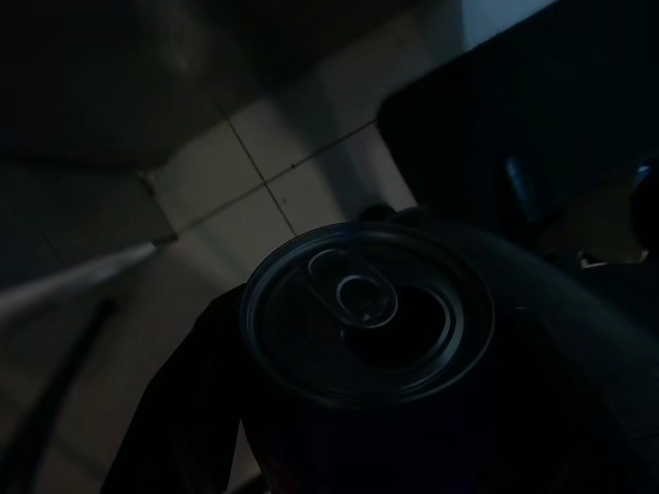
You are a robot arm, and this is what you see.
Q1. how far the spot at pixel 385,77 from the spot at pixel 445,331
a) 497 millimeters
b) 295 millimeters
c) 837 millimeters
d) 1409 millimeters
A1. a

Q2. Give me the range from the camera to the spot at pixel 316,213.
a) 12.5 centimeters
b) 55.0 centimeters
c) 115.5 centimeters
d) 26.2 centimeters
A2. b

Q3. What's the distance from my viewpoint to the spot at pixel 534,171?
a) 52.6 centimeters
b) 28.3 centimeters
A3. a

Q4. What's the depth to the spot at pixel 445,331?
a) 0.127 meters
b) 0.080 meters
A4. b

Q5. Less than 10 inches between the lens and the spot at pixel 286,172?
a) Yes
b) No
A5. b

